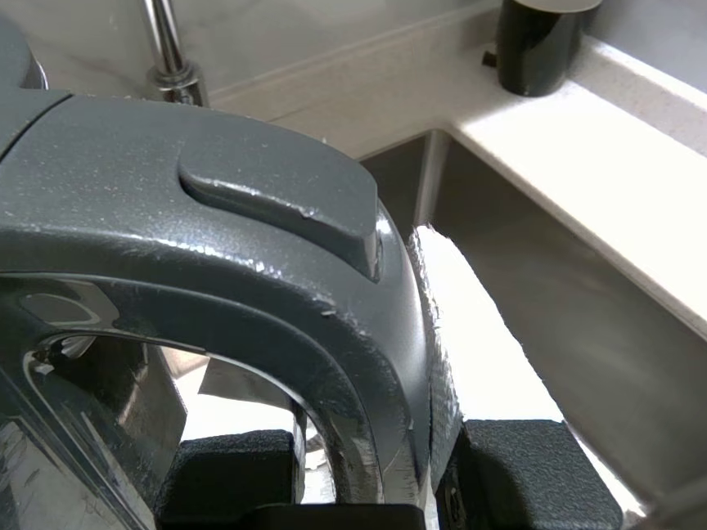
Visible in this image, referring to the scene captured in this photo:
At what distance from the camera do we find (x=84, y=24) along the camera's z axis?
0.388 meters

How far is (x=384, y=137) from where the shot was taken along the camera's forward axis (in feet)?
1.786

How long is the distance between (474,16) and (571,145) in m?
0.195

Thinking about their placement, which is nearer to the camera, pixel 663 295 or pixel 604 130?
pixel 663 295

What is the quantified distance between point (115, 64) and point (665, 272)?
18.55 inches

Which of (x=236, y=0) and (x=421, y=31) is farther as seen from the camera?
(x=421, y=31)

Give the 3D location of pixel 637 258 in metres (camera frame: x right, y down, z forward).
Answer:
(0.227, -0.004, 0.448)

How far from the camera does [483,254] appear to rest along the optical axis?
0.574m

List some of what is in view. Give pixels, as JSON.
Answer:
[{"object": "kettle", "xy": [151, 223]}]

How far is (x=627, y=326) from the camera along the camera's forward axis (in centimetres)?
45.7

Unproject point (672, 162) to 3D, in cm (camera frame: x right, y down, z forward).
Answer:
(29.9, -9.6, 53.0)

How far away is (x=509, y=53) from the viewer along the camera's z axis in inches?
21.72

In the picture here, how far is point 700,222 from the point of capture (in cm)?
47.7

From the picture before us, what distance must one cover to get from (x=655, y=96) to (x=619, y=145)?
0.176ft

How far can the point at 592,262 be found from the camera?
46.3cm

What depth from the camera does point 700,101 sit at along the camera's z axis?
0.510 meters

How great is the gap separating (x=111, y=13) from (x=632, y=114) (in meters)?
0.488
